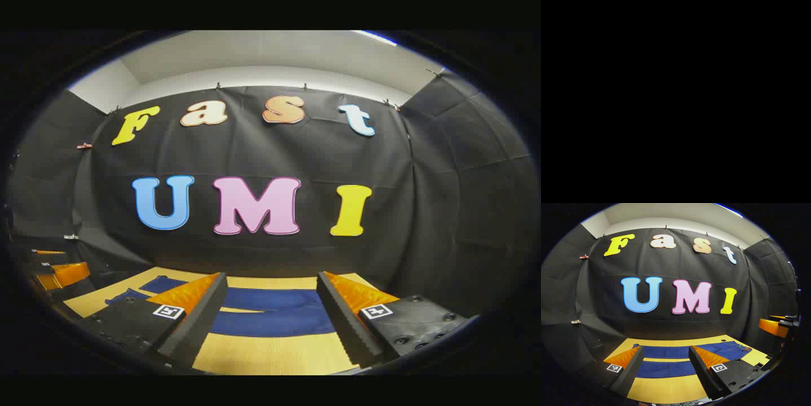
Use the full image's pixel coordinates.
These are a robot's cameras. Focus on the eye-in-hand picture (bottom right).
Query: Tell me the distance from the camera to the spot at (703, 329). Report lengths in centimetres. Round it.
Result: Relative to the camera, the spot at (703, 329) sits at a depth of 81cm.
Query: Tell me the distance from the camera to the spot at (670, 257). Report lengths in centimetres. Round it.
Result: Relative to the camera, the spot at (670, 257) sits at a depth of 67cm.
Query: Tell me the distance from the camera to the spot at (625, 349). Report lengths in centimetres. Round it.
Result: Relative to the camera, the spot at (625, 349) sits at a depth of 54cm.
